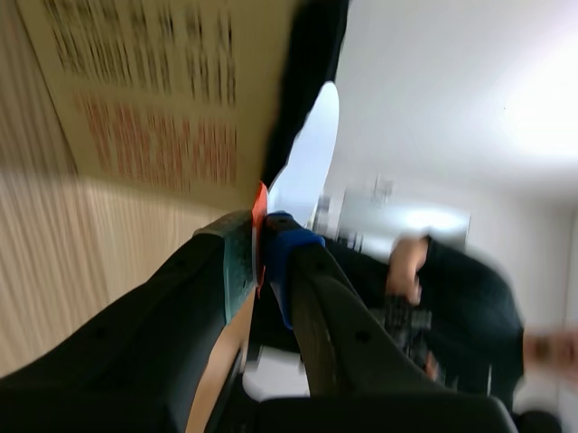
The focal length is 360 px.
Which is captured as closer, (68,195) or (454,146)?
(68,195)

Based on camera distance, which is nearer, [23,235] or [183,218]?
[23,235]

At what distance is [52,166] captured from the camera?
0.523ft

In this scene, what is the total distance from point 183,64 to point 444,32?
4.622ft

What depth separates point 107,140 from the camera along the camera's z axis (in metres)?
0.153

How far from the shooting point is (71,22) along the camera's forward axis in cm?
12.2

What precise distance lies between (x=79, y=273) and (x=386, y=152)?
2288 millimetres

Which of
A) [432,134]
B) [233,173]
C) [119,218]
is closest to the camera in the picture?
[233,173]

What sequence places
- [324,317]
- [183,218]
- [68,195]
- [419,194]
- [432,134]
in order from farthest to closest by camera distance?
[419,194]
[432,134]
[183,218]
[68,195]
[324,317]

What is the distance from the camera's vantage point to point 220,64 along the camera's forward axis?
117 mm

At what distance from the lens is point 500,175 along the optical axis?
2.213 m

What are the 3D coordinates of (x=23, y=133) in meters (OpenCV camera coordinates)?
(-0.110, -0.033, 0.141)

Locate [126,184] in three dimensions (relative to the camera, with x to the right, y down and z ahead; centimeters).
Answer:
(-8.0, -1.4, 16.8)

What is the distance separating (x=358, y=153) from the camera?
246.8 centimetres

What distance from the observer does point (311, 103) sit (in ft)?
0.390

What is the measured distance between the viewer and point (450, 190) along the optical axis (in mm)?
2470

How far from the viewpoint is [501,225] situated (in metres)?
2.385

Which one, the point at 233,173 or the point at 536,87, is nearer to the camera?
the point at 233,173

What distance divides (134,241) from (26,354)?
88mm

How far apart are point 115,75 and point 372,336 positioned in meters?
0.129

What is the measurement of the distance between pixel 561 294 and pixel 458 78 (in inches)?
67.65

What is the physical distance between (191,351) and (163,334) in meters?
0.012

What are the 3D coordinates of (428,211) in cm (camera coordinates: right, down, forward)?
(94.9, -2.0, 250.4)
